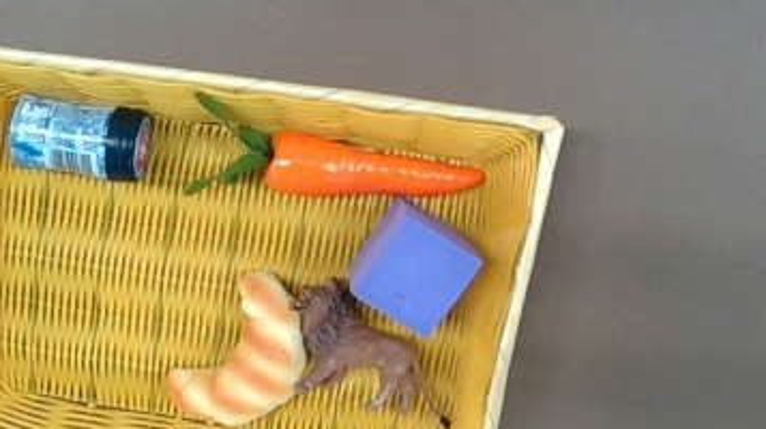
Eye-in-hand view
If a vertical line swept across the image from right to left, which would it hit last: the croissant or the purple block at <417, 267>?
The croissant
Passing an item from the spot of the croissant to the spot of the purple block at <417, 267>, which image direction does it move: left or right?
Right
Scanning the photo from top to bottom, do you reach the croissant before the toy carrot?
No
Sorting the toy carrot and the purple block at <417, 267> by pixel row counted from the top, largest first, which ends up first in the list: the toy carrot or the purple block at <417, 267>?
The purple block
